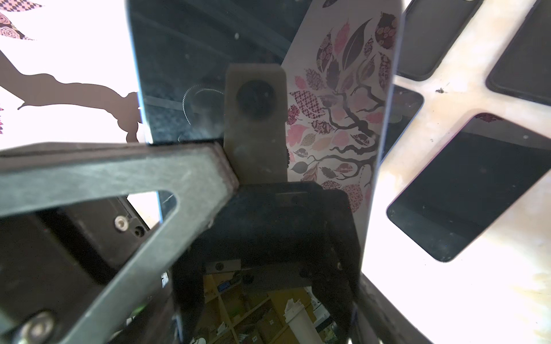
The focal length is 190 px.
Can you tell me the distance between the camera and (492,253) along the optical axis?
18.6 centimetres

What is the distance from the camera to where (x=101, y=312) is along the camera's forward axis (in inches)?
2.07

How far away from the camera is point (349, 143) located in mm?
61

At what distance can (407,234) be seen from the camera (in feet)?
0.705

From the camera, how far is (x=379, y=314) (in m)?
0.065

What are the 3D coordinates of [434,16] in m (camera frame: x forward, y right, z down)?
(0.252, 0.219, -0.179)

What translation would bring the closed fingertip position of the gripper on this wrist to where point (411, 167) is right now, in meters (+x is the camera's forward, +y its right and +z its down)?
(0.137, 0.174, -0.046)

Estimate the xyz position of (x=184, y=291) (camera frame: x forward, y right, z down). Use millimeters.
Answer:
(72, -31, 45)

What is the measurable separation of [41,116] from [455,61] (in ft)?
2.349

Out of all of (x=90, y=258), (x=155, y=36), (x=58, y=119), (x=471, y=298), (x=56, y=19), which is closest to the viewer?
(x=155, y=36)

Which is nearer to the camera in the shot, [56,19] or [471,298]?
[471,298]

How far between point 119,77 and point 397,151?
603 millimetres

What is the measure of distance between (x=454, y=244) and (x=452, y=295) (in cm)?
4.7

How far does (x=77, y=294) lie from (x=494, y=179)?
1.026ft

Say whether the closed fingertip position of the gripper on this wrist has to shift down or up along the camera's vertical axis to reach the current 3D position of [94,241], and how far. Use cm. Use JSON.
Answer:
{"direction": "up", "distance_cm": 2.3}

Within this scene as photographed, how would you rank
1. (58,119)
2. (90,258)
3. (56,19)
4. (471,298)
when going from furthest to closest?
1. (58,119)
2. (56,19)
3. (471,298)
4. (90,258)

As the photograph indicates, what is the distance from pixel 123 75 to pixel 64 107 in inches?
5.39

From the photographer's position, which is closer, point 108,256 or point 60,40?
point 108,256

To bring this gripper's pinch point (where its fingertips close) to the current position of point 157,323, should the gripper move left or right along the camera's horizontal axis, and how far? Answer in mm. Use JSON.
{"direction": "left", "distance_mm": 36}

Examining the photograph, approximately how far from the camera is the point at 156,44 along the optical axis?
49 millimetres

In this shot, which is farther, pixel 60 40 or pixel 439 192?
pixel 60 40

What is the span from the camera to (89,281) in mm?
66

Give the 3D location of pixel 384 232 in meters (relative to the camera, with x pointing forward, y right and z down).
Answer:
(0.230, 0.139, 0.077)

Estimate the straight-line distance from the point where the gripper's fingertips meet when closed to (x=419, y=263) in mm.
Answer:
208

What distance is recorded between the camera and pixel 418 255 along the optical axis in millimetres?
211

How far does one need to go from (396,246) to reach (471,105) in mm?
171

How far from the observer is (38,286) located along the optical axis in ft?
0.177
